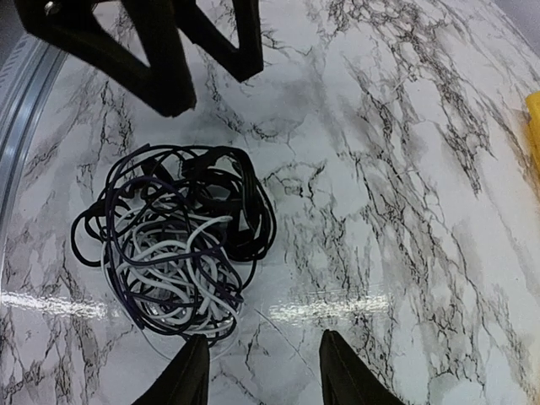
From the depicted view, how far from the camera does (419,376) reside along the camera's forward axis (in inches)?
5.69

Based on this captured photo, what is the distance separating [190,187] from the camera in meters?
0.14

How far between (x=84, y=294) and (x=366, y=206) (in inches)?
7.76

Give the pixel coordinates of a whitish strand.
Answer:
[198, 291]

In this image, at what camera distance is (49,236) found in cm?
17.2

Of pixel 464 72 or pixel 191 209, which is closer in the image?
pixel 191 209

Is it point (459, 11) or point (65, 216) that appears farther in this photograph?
point (459, 11)

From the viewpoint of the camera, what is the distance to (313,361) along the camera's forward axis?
15.1cm

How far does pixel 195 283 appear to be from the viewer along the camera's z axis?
12.1 cm

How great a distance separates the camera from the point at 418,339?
6.07 inches

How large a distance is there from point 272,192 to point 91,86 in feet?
0.65

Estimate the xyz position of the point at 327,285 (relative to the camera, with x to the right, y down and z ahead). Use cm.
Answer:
(3.9, 5.1, 16.8)

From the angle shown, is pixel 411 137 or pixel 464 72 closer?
pixel 411 137

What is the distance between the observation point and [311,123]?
211mm

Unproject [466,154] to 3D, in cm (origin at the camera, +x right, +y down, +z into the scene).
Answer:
(17.5, -3.9, 20.8)

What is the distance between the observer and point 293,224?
7.15 inches

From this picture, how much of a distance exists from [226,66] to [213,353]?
0.16 metres

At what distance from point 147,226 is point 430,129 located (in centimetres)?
22.7
